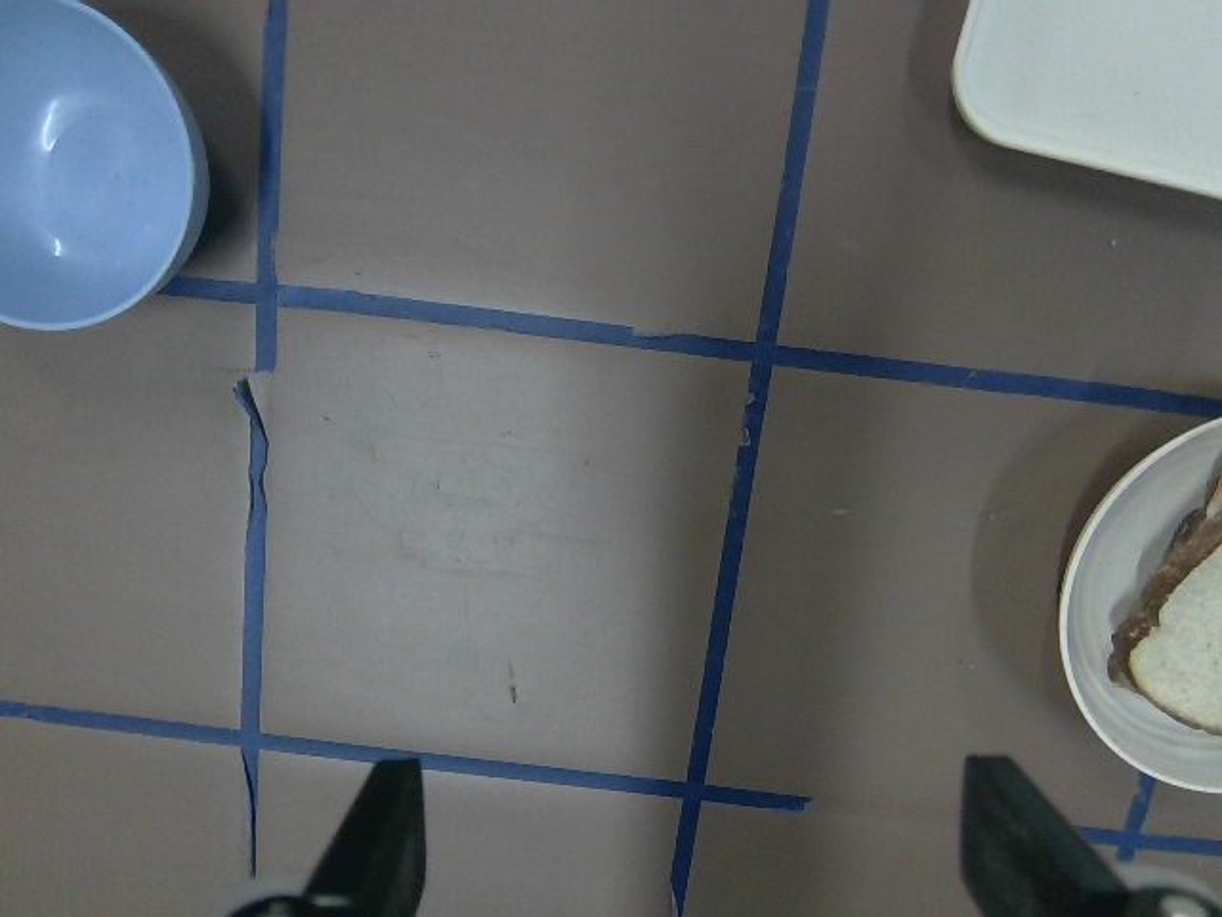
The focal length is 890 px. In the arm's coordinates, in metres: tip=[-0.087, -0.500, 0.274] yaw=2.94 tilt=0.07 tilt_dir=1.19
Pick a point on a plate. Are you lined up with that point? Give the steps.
Plate: pixel (1127, 535)
Where the gripper would land: (652, 471)
Offset right in the image ≈ 0.235 m
Offset up in the image ≈ -0.036 m
Image right, in the arm's axes = (cos(yaw), sin(yaw)) = (cos(2.94), sin(2.94)) = (-0.980, 0.200)
Image up, in the arm's axes = (-sin(yaw), cos(yaw)) = (-0.200, -0.980)
Move = offset right × image right + offset up × image up = 0.235 × (-0.980, 0.200) + (-0.036) × (-0.200, -0.980) = (-0.223, 0.082) m
Target = tip + move = (-0.087, -0.500) + (-0.223, 0.082) = (-0.310, -0.418) m
Length of the move = √((-0.223)² + 0.082²) = 0.238 m
Lined up (within 0.02 m)? 0.238 ≥ 0.02, so no
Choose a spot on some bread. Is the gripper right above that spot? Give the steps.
Bread: pixel (1169, 644)
Where the gripper would land: (652, 471)
Offset right in the image ≈ 0.249 m
Offset up in the image ≈ -0.084 m
Image right, in the arm's axes = (cos(yaw), sin(yaw)) = (cos(2.94), sin(2.94)) = (-0.980, 0.200)
Image up, in the arm's axes = (-sin(yaw), cos(yaw)) = (-0.200, -0.980)
Move = offset right × image right + offset up × image up = 0.249 × (-0.980, 0.200) + (-0.084) × (-0.200, -0.980) = (-0.227, 0.132) m
Target = tip + move = (-0.087, -0.500) + (-0.227, 0.132) = (-0.314, -0.368) m
Length of the move = √((-0.227)² + 0.132²) = 0.263 m
Lined up (within 0.02 m)? 0.263 ≥ 0.02, so no
